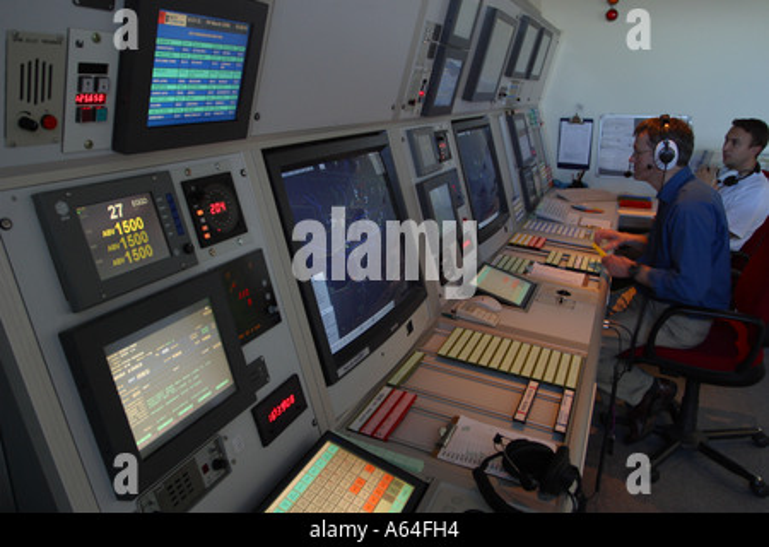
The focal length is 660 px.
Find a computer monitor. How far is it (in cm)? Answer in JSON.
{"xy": [335, 253], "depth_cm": 136.9}
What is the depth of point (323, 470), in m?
1.14
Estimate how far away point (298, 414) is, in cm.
121.2
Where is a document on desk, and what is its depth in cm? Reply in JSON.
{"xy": [477, 443], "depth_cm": 128.2}
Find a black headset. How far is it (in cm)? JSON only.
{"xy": [532, 472], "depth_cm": 118.1}
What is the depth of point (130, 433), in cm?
93.2
